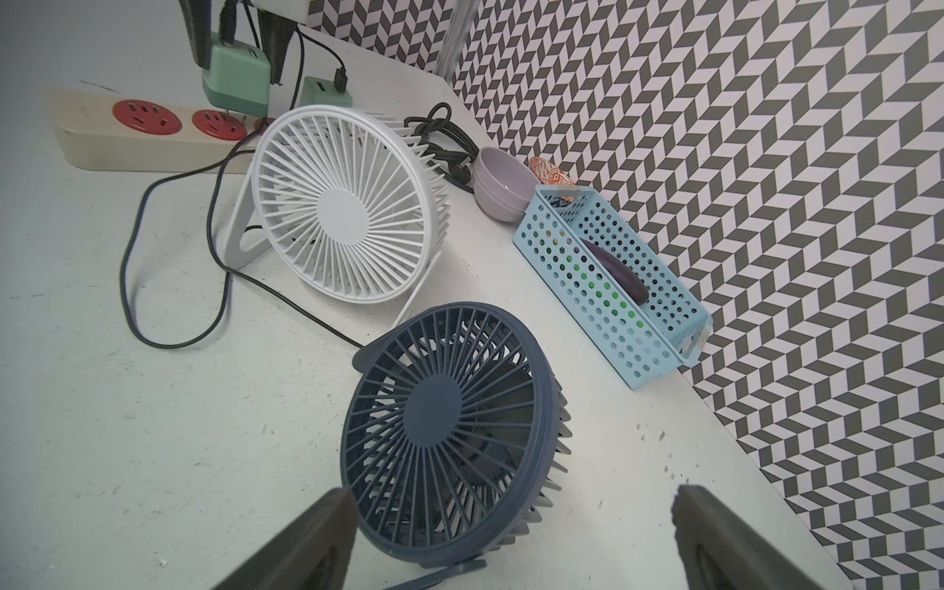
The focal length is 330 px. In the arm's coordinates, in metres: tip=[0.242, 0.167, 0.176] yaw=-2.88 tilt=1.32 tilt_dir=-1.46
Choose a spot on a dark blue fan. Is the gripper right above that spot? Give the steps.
Dark blue fan: at (450, 425)
Spot straight below the gripper: (411, 555)
Gap right in the image ~ 0.007 m
Gap up in the image ~ 0.050 m
Image right, in the arm's axes = (cos(yaw), sin(yaw)) = (cos(-2.88), sin(-2.88)) = (-0.966, -0.259)
Image up, in the arm's axes = (-sin(yaw), cos(yaw)) = (0.259, -0.966)
Move = gap right * image right + gap up * image up = 0.007 * (-0.966, -0.259) + 0.050 * (0.259, -0.966) = (0.006, -0.050) m
New position = tip + move = (0.242, 0.167) + (0.006, -0.050) = (0.248, 0.117) m
Distance to move = sqrt(0.006**2 + (-0.050)**2) = 0.050 m
Lined up (within 0.02 m)? 0.050 >= 0.02, so no
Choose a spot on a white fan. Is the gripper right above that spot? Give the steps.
White fan: at (341, 204)
Spot straight below the gripper: (411, 555)
Gap right in the image ~ -0.091 m
Gap up in the image ~ 0.179 m
Image right, in the arm's axes = (cos(yaw), sin(yaw)) = (cos(-2.88), sin(-2.88)) = (-0.966, -0.259)
Image up, in the arm's axes = (-sin(yaw), cos(yaw)) = (0.259, -0.966)
Move = gap right * image right + gap up * image up = -0.091 * (-0.966, -0.259) + 0.179 * (0.259, -0.966) = (0.134, -0.149) m
New position = tip + move = (0.242, 0.167) + (0.134, -0.149) = (0.376, 0.018) m
Distance to move = sqrt(0.134**2 + (-0.149)**2) = 0.200 m
Lined up (within 0.02 m)? 0.200 >= 0.02, so no
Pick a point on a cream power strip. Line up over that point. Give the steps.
Cream power strip: at (128, 149)
Spot straight below the gripper: (411, 555)
Gap right in the image ~ -0.252 m
Gap up in the image ~ 0.226 m
Image right, in the arm's axes = (cos(yaw), sin(yaw)) = (cos(-2.88), sin(-2.88)) = (-0.966, -0.259)
Image up, in the arm's axes = (-sin(yaw), cos(yaw)) = (0.259, -0.966)
Move = gap right * image right + gap up * image up = -0.252 * (-0.966, -0.259) + 0.226 * (0.259, -0.966) = (0.302, -0.153) m
New position = tip + move = (0.242, 0.167) + (0.302, -0.153) = (0.544, 0.014) m
Distance to move = sqrt(0.302**2 + (-0.153)**2) = 0.339 m
Lined up to begin with (within 0.02 m)? 0.339 >= 0.02, so no
